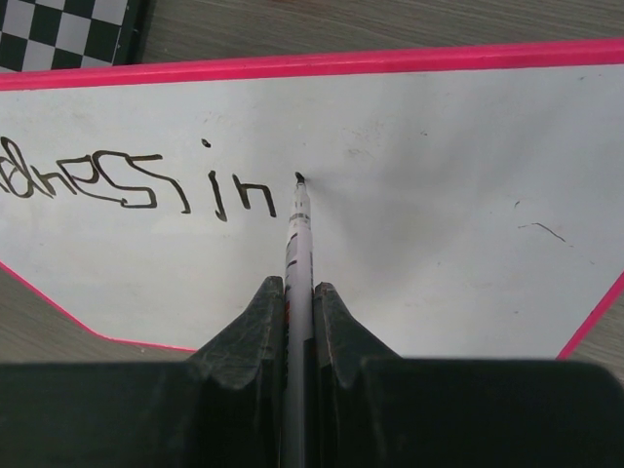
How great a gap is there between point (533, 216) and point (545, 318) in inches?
3.69

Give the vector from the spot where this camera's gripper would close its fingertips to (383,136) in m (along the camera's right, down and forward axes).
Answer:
(0.031, -0.057, 0.012)

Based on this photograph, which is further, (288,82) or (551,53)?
(288,82)

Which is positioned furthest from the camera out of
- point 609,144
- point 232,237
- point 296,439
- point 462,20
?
point 462,20

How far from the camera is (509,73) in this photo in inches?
5.18

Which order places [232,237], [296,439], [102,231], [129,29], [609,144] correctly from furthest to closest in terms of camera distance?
[129,29], [102,231], [232,237], [609,144], [296,439]

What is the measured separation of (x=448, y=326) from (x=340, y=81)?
18.5cm

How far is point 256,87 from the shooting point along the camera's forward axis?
153 millimetres

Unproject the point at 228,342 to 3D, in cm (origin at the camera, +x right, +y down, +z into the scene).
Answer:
(-1.8, 2.3, 9.0)

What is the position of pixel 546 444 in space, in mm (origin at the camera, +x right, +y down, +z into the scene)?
(17, 16, 31)

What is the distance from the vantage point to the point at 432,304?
25.5cm

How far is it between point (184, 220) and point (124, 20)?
0.295m

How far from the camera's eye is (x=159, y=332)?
1.257 ft

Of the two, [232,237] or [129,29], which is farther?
[129,29]

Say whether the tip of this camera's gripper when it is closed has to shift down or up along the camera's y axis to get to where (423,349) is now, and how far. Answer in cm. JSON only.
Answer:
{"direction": "down", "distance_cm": 6.4}

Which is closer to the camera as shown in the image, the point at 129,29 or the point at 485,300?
the point at 485,300

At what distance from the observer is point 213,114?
16.7 centimetres

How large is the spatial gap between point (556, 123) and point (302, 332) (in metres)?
0.111

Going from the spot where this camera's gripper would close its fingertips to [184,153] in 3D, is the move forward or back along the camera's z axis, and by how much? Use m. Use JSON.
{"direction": "forward", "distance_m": 0.039}

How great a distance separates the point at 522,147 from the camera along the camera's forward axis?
0.152 m

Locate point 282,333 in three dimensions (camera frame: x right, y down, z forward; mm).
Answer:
(-8, 26, 107)

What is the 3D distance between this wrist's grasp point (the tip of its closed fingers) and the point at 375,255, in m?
0.086

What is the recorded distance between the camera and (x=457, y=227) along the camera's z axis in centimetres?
19.6

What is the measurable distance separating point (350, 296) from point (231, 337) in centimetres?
17.7

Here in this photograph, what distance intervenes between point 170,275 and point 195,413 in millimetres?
262

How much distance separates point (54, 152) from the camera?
203mm

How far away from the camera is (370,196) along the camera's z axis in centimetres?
18.9
